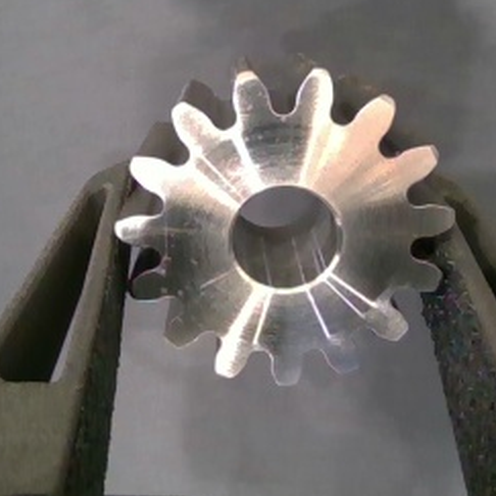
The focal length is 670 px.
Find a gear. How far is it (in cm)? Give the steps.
Position in the image: (317, 260)
Edges: (169, 293), (418, 147)
Apparent span = sqrt((418 - 169)^2 + (293 - 147)^2) = 289 px
True span: about 4.2 cm
Depth = focal length * true span / apparent span = 670 * 4.2 / 289 = 9.7 cm
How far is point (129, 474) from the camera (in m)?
0.219
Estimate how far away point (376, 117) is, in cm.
9.4
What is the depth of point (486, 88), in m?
0.152
